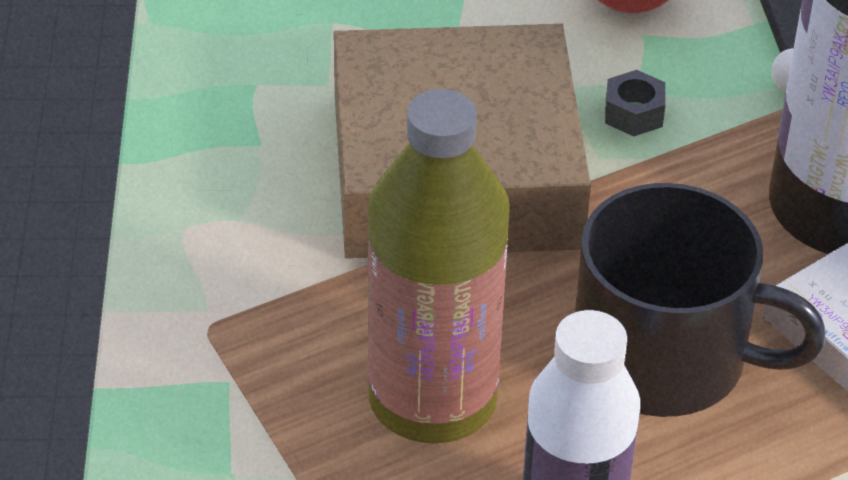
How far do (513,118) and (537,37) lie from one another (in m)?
0.067

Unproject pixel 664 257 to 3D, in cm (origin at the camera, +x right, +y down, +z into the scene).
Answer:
(12.2, 0.9, 113.7)

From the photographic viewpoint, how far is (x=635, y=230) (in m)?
1.121

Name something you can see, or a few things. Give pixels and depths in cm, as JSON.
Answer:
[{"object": "bottle", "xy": [583, 405], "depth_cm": 95.6}, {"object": "mug", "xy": [685, 269], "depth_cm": 114.0}]

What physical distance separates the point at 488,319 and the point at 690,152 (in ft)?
0.790

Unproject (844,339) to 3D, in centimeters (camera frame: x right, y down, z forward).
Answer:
(20.7, 4.9, 110.5)

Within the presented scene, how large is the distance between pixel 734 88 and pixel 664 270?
0.552ft

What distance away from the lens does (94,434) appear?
1.084 m

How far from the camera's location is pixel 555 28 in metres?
1.225

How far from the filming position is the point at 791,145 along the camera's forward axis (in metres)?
1.154

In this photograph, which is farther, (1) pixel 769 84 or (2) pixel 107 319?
(1) pixel 769 84

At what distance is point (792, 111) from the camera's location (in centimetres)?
114.4

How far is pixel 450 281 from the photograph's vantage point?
3.287ft

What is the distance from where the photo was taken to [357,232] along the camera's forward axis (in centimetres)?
115.4

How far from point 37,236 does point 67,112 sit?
0.646 ft

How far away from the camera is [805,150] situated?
3.751 ft

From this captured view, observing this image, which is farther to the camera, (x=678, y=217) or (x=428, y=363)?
(x=678, y=217)

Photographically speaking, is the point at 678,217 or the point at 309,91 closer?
the point at 678,217
